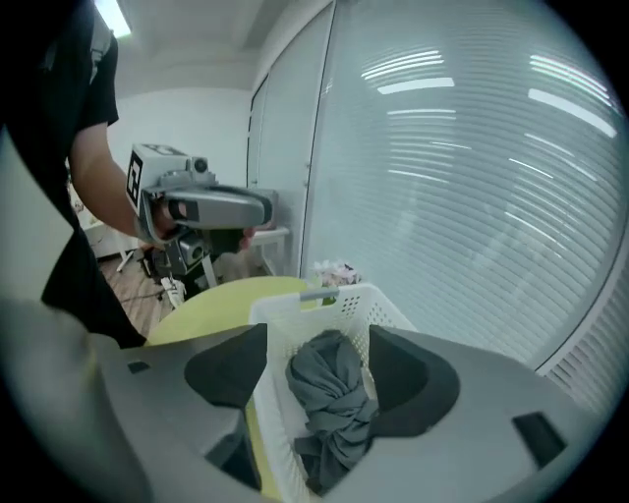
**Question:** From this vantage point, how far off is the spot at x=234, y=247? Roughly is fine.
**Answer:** About 17 centimeters from the camera.

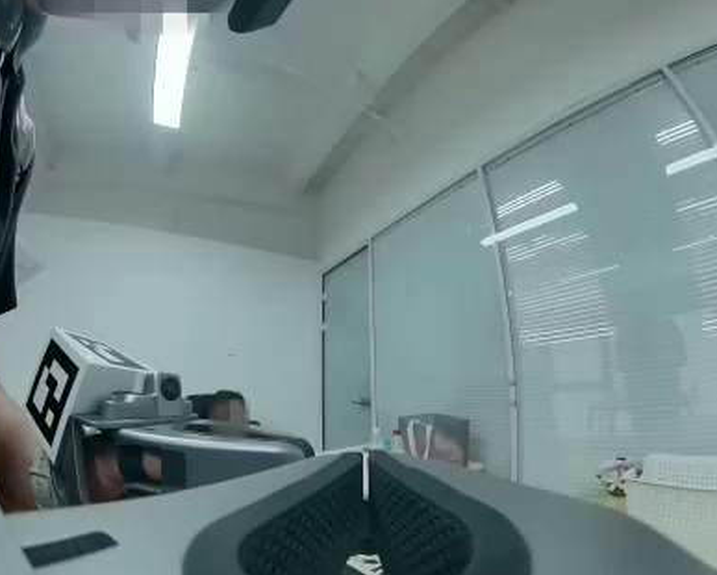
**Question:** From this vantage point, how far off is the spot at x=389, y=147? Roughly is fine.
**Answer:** About 225 centimeters from the camera.

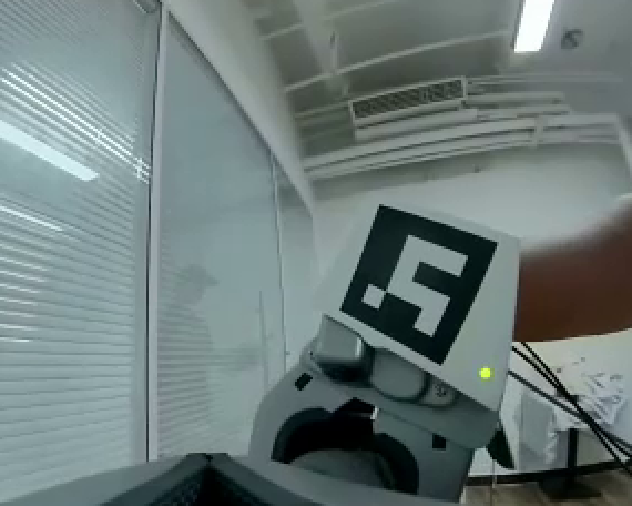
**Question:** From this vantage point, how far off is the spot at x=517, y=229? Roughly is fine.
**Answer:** About 302 centimeters from the camera.

